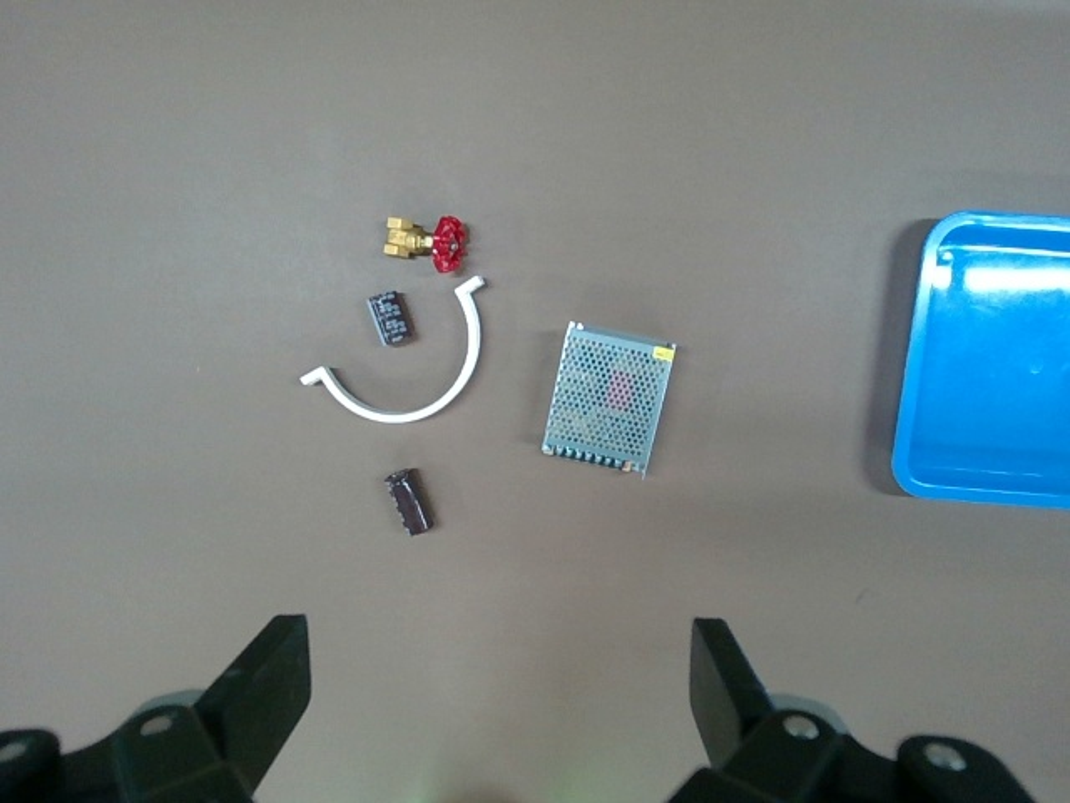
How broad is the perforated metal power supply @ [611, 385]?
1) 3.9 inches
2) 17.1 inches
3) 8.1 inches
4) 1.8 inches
1)
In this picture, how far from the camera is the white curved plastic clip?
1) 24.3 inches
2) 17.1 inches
1)
